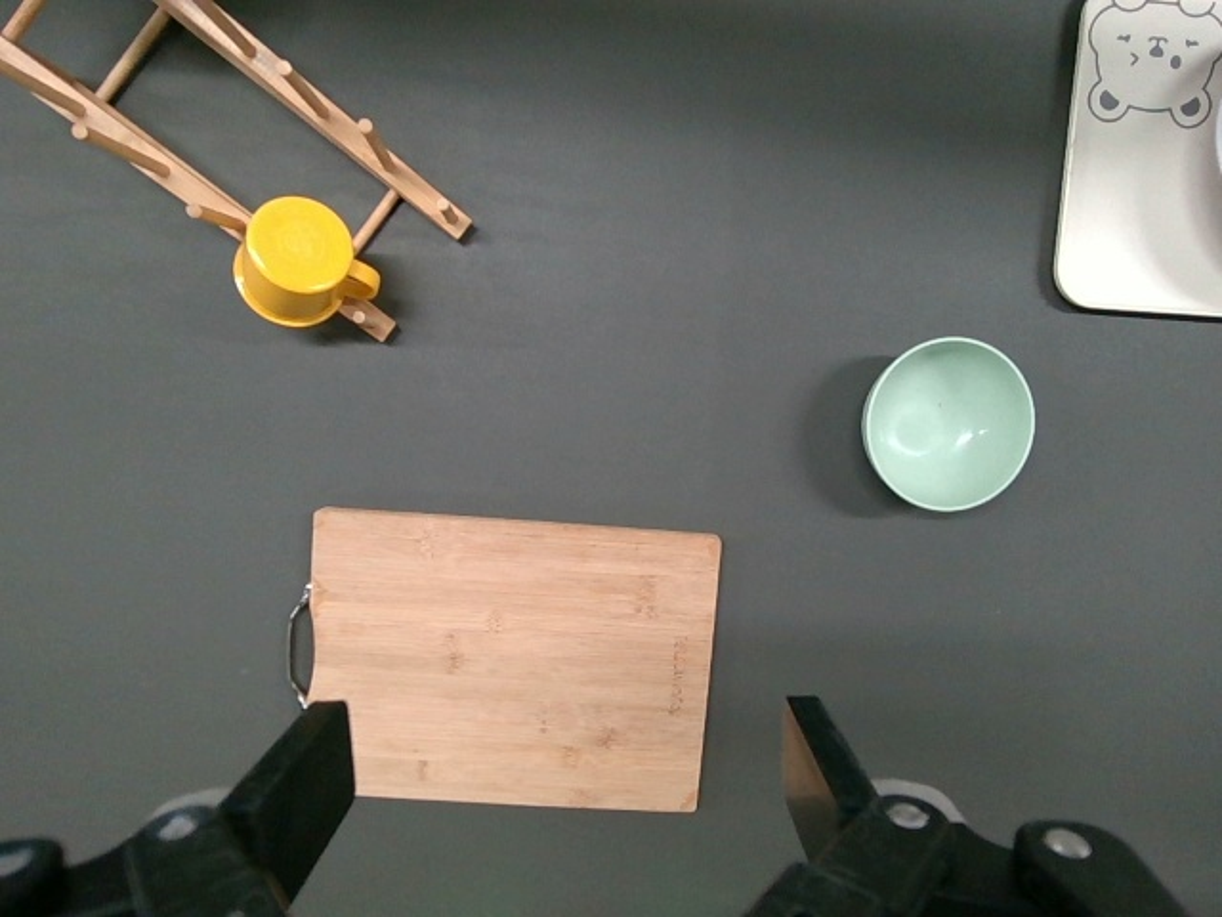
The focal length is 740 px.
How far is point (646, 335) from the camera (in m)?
0.609
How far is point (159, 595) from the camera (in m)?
0.606
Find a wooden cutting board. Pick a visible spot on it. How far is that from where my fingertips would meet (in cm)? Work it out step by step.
Where the fingertips would meet: at (570, 746), depth ≈ 16.4 cm
Wooden cutting board: at (520, 663), depth ≈ 61.4 cm
Forward = object depth - fingertip depth = 61.4 - 16.4 = 45.0 cm
Right of the fingertips ≈ -7.0 cm
Down from the fingertips ≈ 10.1 cm
Total distance = √(forward² + right² + down²) = √(45.0² + (-7.0)² + 10.1²) = 46.6 cm
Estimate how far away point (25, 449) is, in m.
0.592
